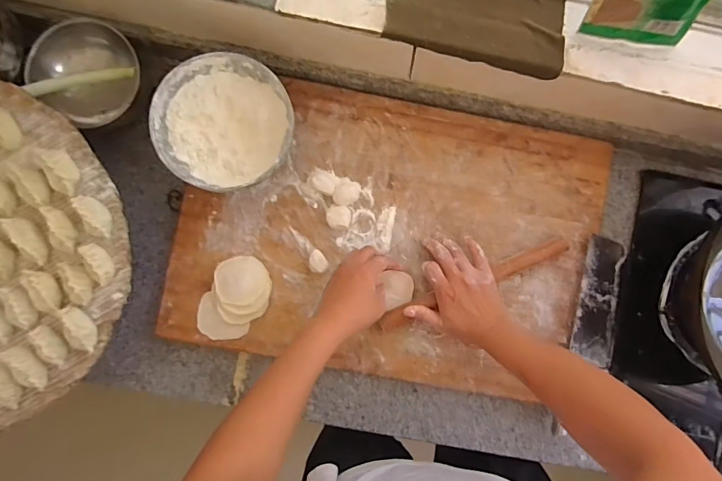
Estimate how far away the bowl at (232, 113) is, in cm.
56.7
